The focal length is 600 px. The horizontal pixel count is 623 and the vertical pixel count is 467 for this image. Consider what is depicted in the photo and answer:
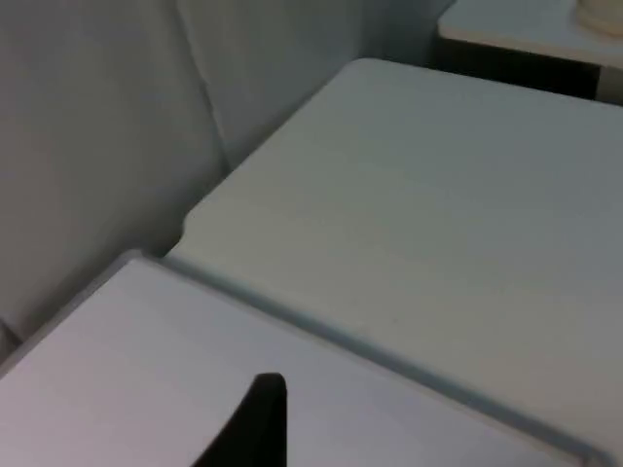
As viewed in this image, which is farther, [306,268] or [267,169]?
[267,169]

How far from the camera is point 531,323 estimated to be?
64.0 cm

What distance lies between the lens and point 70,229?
730mm

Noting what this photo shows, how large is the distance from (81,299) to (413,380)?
41.4cm

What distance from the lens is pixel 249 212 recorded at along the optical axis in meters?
0.822

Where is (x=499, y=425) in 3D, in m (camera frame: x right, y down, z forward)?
(0.172, 0.168, 0.559)

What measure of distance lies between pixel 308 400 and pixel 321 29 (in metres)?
0.635

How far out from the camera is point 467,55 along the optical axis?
1.188m

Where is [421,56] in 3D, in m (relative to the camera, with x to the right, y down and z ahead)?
(0.225, -0.398, 1.272)

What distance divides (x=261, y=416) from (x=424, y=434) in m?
0.504

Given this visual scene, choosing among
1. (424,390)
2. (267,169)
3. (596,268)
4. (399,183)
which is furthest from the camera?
(267,169)

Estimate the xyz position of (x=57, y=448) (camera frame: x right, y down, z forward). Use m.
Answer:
(-0.255, 0.202, 0.599)

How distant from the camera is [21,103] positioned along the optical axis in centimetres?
62.0

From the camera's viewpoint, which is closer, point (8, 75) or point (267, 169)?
point (8, 75)

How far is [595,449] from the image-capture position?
21.15 inches

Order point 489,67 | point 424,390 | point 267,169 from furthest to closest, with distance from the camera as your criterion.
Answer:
1. point 489,67
2. point 267,169
3. point 424,390

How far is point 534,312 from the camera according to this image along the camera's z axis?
2.130ft

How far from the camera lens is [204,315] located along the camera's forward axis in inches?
27.30

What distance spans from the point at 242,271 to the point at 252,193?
0.496 feet

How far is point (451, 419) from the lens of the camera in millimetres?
567

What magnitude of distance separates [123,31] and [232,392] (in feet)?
1.383

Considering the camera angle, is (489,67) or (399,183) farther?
(489,67)

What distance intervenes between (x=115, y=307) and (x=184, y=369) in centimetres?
13.6
